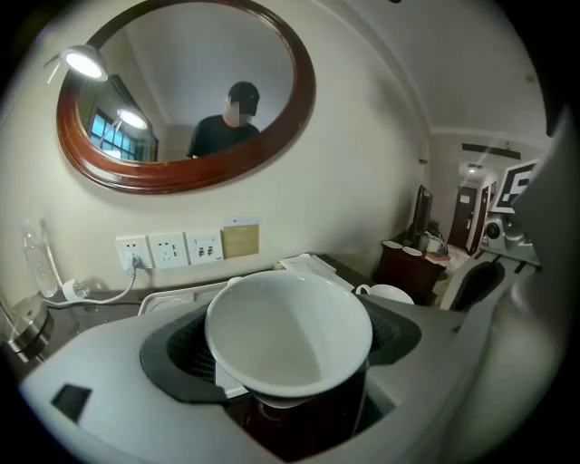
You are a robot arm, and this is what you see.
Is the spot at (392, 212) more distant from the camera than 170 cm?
No.
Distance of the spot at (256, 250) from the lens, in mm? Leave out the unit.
409
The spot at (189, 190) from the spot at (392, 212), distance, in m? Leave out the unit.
1.244
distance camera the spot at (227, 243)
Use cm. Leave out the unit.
35.8
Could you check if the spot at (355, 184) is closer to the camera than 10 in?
No.
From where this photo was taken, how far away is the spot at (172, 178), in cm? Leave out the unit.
23.4
